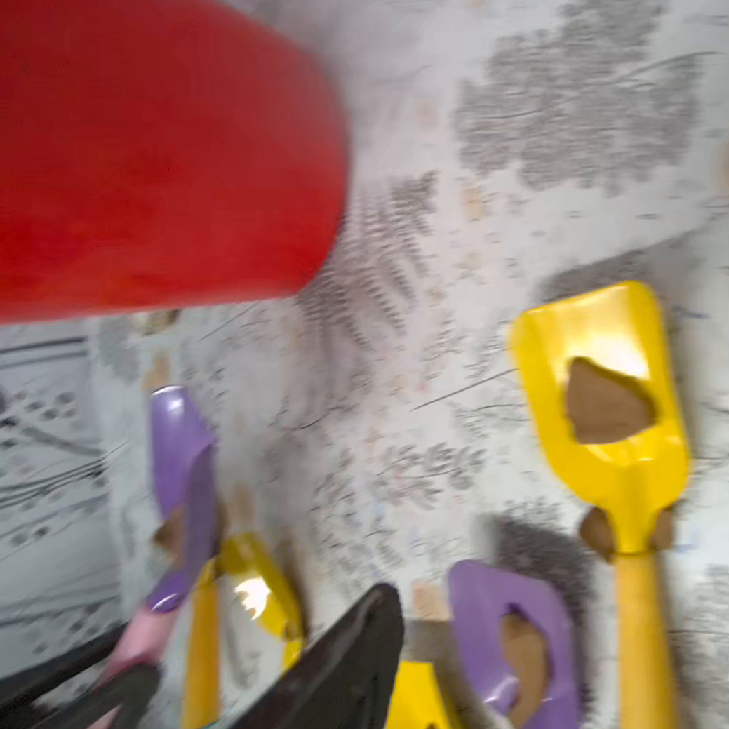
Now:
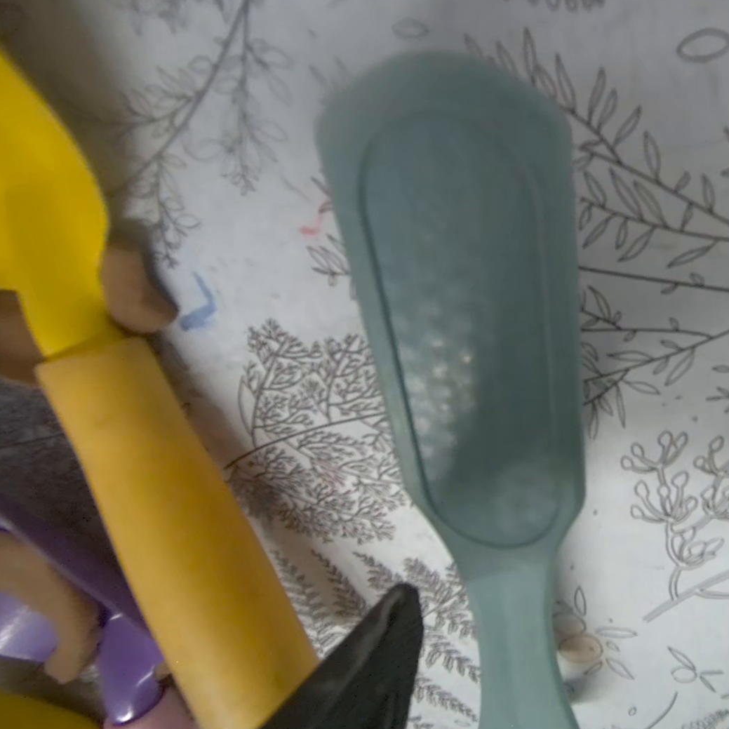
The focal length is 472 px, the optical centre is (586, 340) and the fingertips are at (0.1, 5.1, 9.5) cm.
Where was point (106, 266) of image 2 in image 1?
[660, 516]
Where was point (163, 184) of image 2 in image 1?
[697, 484]
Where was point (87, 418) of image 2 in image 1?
[631, 592]
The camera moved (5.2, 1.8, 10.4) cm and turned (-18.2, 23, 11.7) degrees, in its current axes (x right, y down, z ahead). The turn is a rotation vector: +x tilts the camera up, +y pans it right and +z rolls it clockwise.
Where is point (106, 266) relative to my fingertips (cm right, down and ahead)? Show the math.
Same point in image 1: (660, 516)
Lens distortion: small
Without the rotation = (660, 516) rotated by (18.2, -23, -11.7) degrees = (486, 360)
Shift in x = 486 − 106 = 380 px
Pixels from centre = 486 − 586 = -100 px
Depth = (focal length × move right − pixels from centre × move ahead) ÷ shift = (472 × 5.2 − (-100) × 10.4) ÷ 380 = (2454.4 − (-1040)) ÷ 380 = 3494.4 ÷ 380 = 9.2 cm
Right of the camera ≈ -9.4 cm
Down from the camera ≈ -1.3 cm
From the fingertips = (right, down, depth) − fingertips = (-9.4, -1.3, 9.2) − (0.1, 5.1, 9.5) = (-9.5, -6.4, -0.3) cm
Would the fingertips close on that exact spot? no
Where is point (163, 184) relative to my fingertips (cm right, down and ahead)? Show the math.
Same point in image 1: (697, 484)
Lens distortion: small
Without the rotation = (697, 484) rotated by (18.2, -23, -11.7) degrees = (514, 323)
Shift in x = 514 − 163 = 351 px
Pixels from centre = 514 − 586 = -72 px
Depth = (focal length × move right − pixels from centre × move ahead) ÷ shift = (472 × 5.2 − (-72) × 10.4) ÷ 351 = (2454.4 − (-748.8)) ÷ 351 = 3203.2 ÷ 351 = 9.1 cm
Right of the camera ≈ -8.2 cm
Down from the camera ≈ -2.8 cm
From the fingertips = (right, down, depth) − fingertips = (-8.2, -2.8, 9.1) − (0.1, 5.1, 9.5) = (-8.3, -7.9, -0.4) cm
Would the fingertips close on that exact spot? no
